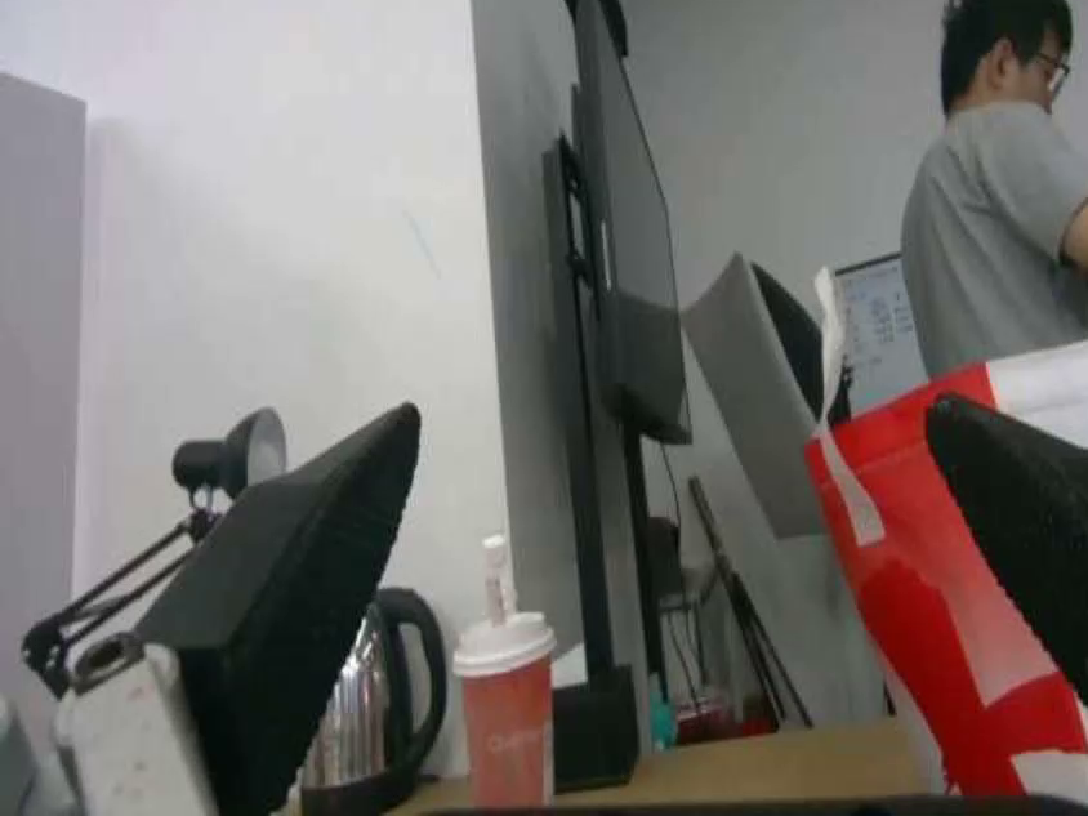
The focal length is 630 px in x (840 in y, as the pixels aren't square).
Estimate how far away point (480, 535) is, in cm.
100.2
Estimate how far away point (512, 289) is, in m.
1.138
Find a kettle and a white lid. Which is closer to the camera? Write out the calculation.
Kettle: pixel (368, 756), depth ≈ 86.3 cm
White lid: pixel (491, 650), depth ≈ 51.0 cm
Comparison: 51.0 < 86.3
Closer: white lid
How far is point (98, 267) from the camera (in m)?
1.240
